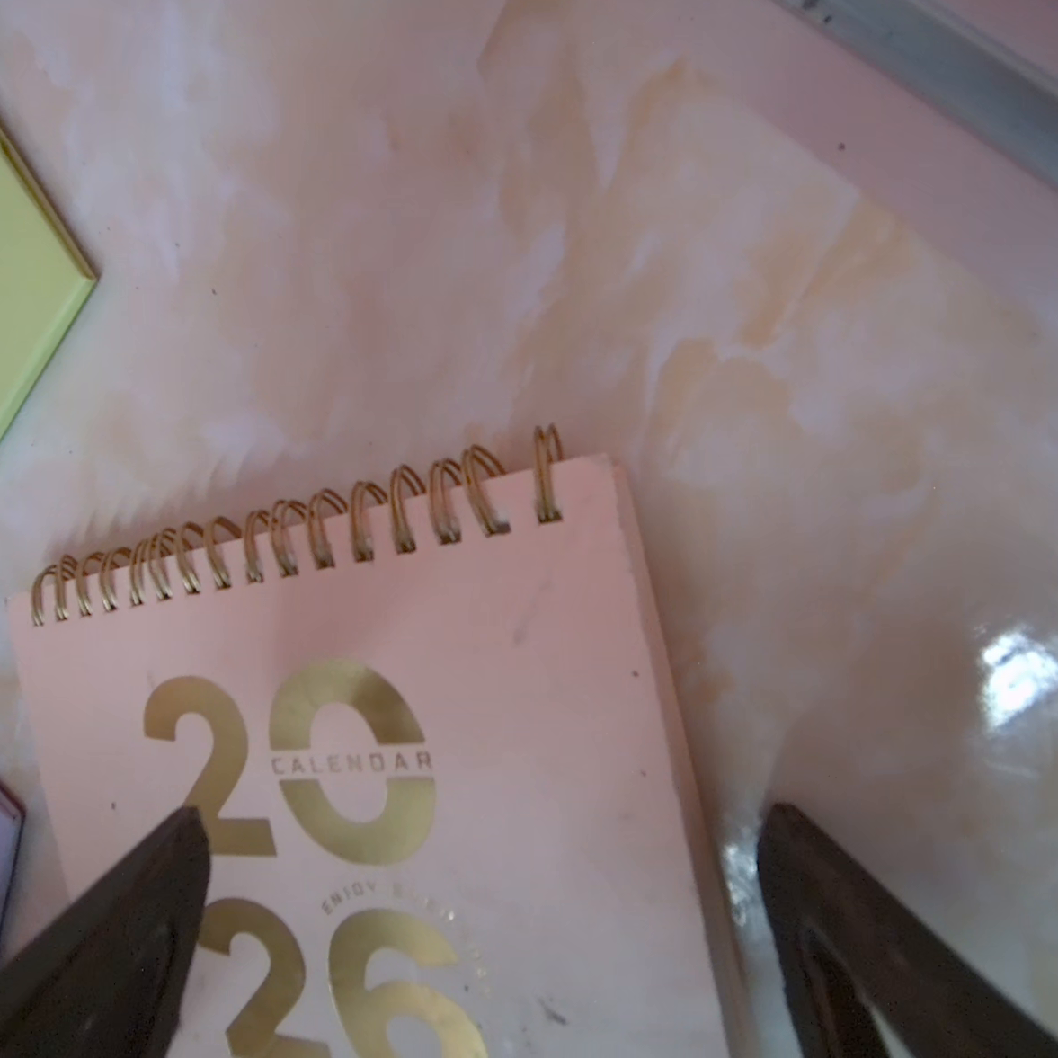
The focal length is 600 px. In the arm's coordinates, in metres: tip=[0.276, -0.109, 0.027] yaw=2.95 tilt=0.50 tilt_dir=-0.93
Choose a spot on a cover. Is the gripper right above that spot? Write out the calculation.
Cover: pixel (452, 633)
Going straight down, the gripper lands at: (492, 824)
Offset right in the image ≈ -0.008 m
Offset up in the image ≈ 0.030 m
Image right, in the arm's axes = (cos(yaw), sin(yaw)) = (cos(2.95), sin(2.95)) = (-0.982, 0.190)
Image up, in the arm's axes = (-sin(yaw), cos(yaw)) = (-0.190, -0.982)
Move = offset right × image right + offset up × image up = -0.008 × (-0.982, 0.190) + 0.030 × (-0.190, -0.982) = (0.002, -0.031) m
Target = tip + move = (0.276, -0.109) + (0.002, -0.031) = (0.278, -0.140) m
Length of the move = √(0.002² + (-0.031)²) = 0.031 m
Lined up (within 0.02 m)? 0.031 ≥ 0.02, so no
